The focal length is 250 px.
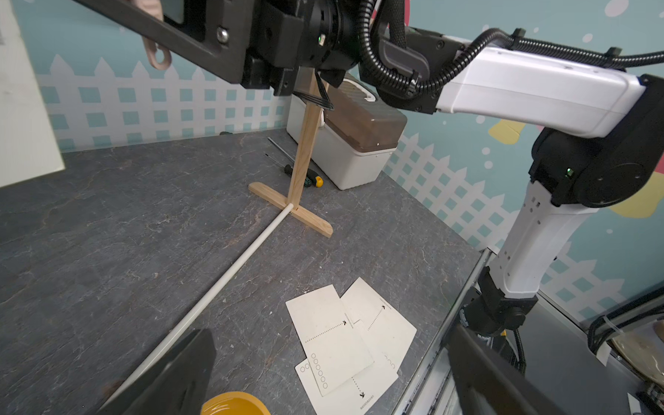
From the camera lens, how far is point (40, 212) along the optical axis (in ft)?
1.27

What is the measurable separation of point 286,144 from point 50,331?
624 mm

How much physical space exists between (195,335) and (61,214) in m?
0.50

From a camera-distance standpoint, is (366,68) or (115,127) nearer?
(366,68)

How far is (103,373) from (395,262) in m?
0.52

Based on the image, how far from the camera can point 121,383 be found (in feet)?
0.95

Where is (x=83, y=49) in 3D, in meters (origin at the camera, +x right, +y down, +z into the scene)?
(-0.454, -0.271, 0.443)

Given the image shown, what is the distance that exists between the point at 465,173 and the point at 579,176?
48.6cm

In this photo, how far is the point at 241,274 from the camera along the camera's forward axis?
43.7 centimetres

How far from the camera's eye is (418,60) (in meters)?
0.21

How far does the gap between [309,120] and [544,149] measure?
0.34 m

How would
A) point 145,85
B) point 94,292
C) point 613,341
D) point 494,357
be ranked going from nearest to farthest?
point 494,357, point 94,292, point 145,85, point 613,341

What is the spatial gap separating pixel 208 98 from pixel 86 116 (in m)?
0.25

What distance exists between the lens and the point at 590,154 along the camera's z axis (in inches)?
10.75

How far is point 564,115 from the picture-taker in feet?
0.82

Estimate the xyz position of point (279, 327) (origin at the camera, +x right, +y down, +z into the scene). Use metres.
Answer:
(-0.083, 0.179, 0.397)

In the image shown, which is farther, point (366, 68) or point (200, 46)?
point (366, 68)

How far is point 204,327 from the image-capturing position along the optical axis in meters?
0.36

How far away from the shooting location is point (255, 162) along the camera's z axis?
0.67 meters

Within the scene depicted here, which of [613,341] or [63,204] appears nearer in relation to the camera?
[63,204]

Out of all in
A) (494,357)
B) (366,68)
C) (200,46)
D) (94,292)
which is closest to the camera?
(494,357)

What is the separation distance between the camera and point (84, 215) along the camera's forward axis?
41.0cm

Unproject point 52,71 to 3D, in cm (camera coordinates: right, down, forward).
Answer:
(-50.0, -22.7, 43.3)
